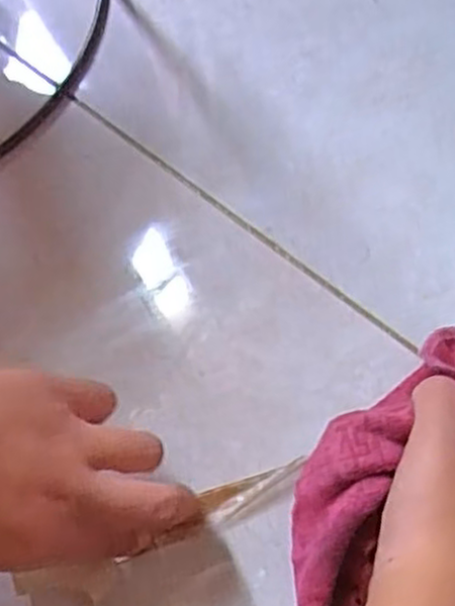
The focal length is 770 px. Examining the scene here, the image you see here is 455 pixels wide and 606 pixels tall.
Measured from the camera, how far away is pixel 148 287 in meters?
0.40

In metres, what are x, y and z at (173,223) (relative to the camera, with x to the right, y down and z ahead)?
(-0.028, -0.042, 0.415)

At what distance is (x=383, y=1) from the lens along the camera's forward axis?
44.4cm

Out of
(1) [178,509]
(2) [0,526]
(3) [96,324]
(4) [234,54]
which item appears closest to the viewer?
(2) [0,526]

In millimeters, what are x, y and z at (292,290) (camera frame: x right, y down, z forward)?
(34, -6, 393)

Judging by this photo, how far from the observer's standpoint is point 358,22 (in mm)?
440

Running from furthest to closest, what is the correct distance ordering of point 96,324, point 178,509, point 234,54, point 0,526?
point 234,54 > point 96,324 > point 178,509 > point 0,526

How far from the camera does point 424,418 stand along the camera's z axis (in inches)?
11.92

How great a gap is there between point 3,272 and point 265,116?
0.16 m

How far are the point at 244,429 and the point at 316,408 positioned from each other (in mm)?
37

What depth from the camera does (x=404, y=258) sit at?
39.2cm

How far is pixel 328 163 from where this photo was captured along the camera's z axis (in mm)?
414

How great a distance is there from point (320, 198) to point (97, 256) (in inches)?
4.76

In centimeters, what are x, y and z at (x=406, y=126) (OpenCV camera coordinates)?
(9.9, -9.7, 41.5)

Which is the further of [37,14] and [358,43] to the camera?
[37,14]

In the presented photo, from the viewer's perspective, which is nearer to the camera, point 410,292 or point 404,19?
point 410,292

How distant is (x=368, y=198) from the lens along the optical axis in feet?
1.32

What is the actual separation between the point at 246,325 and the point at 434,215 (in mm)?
115

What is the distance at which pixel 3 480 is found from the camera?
0.27 meters

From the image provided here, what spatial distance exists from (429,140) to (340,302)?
0.10m

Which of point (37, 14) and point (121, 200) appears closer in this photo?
point (121, 200)

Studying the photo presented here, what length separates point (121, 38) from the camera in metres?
0.46

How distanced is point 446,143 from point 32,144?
22.8cm
